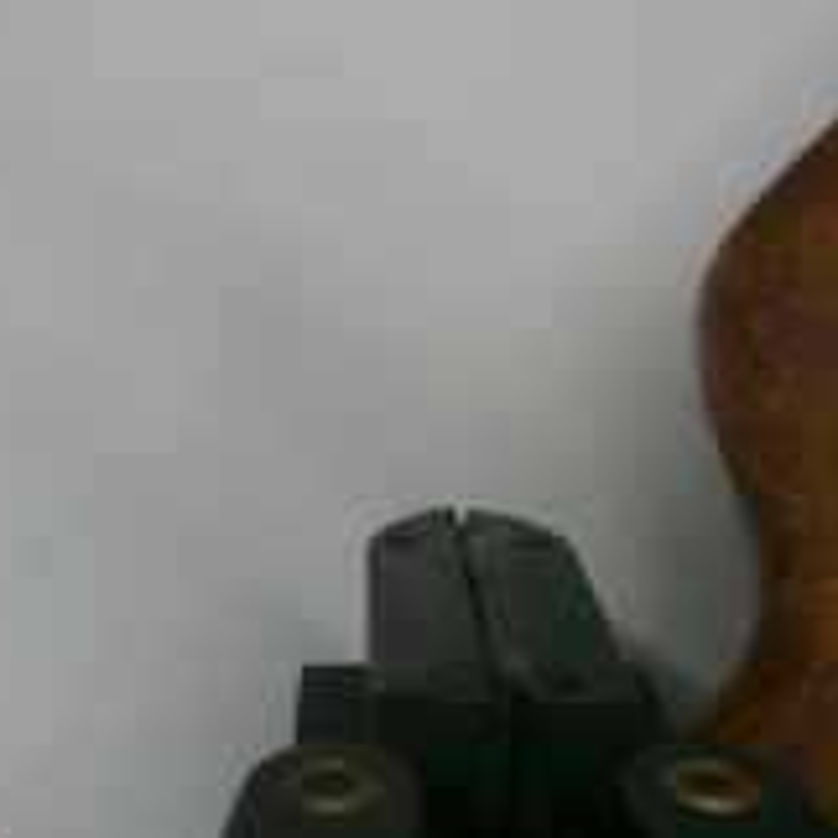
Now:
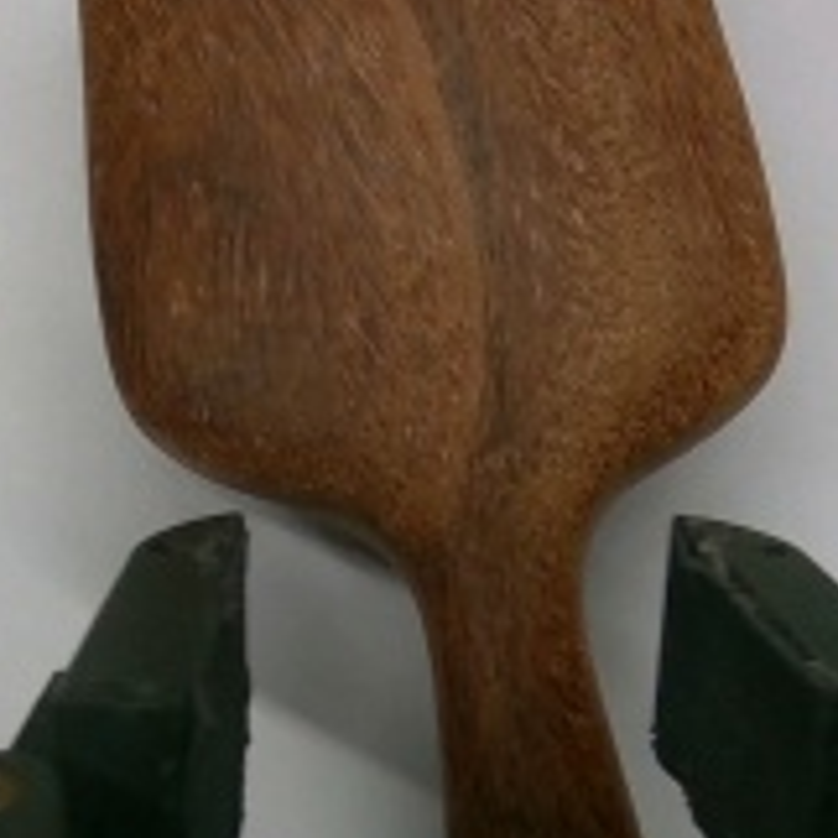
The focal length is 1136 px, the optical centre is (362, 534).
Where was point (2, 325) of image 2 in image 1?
[489, 404]
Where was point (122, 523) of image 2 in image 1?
hidden
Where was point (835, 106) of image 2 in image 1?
out of view
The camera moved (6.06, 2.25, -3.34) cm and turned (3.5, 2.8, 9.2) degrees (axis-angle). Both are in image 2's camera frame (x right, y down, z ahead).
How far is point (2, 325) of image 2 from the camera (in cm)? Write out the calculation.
In image 1: (489, 404)
Lens distortion: small
With the camera's turn undone = (489, 404) rotated by (-3.5, -2.8, -9.2) degrees = (416, 460)
Disparity in x = 416 − 2 = 414 px
Pixels from centre = 416 − 362 = 54 px
Depth = (focal length × move right − pixels from centre × move ahead) ÷ disparity = (1136 × 6.06 − 54 × (-3.34)) ÷ 414 = (6884.16 − (-180.36)) ÷ 414 = 7064.52 ÷ 414 = 17.1 cm
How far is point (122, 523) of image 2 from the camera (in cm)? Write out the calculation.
In image 1: hidden, so can't triangulate
Estimated depth ≈ 15.5 cm
